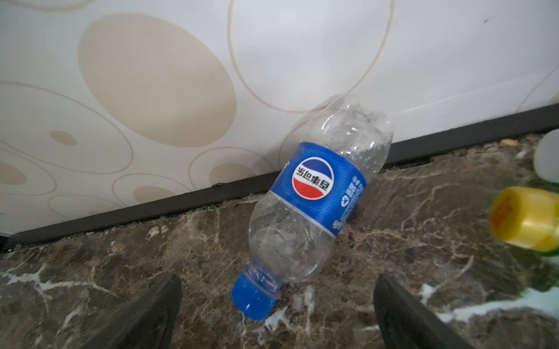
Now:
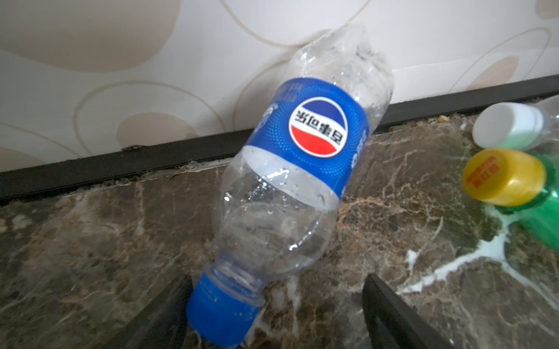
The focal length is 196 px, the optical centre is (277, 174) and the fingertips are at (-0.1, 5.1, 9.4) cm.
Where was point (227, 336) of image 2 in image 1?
[253, 312]
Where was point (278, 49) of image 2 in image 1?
[303, 114]
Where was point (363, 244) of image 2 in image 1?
[375, 271]
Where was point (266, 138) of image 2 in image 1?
[278, 186]
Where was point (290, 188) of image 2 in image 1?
[290, 220]
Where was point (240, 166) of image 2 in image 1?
[264, 203]
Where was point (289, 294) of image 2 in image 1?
[305, 301]
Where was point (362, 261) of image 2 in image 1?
[372, 286]
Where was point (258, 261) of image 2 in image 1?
[275, 267]
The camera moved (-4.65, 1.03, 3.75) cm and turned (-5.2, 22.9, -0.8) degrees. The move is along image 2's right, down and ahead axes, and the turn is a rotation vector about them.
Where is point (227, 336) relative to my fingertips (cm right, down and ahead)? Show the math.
Match in image 1: (253, 312)
Lens distortion: small
Corrected for the turn = (253, 312) rotated by (5.2, -22.9, 0.8) degrees = (167, 303)
Shift in x = 167 - 227 = -60 px
Pixels from centre = 167 - 277 = -110 px
Depth = (focal length · move right - pixels from centre · move ahead) / shift = (196 · (-4.65) - (-110) · 3.75) / (-60) = (-911.4 - (-412.5)) / (-60) = -498.9 / (-60) = 8.3 cm
Right of the camera ≈ -2.1 cm
Down from the camera ≈ 6.4 cm
Offset = (right, down, depth) - fingertips = (-2.1, 6.4, 8.3) - (-0.1, 5.1, 9.4) = (-2.0, 1.3, -1.1) cm
Would closing now pinch that exact spot? maybe
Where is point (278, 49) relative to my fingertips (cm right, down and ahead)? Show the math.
Match in image 1: (303, 114)
Lens distortion: small
Corrected for the turn = (303, 114) rotated by (5.2, -22.9, 0.8) degrees = (224, 92)
Shift in x = 224 - 278 = -54 px
Pixels from centre = 224 - 277 = -53 px
Depth = (focal length · move right - pixels from centre · move ahead) / shift = (196 · (-4.65) - (-53) · 3.75) / (-54) = (-911.4 - (-198.75)) / (-54) = -712.65 / (-54) = 13.2 cm
Right of the camera ≈ 0.1 cm
Down from the camera ≈ -7.9 cm
Offset = (right, down, depth) - fingertips = (0.1, -7.9, 13.2) - (-0.1, 5.1, 9.4) = (0.2, -13.0, 3.8) cm
Would closing now pinch that exact spot? no
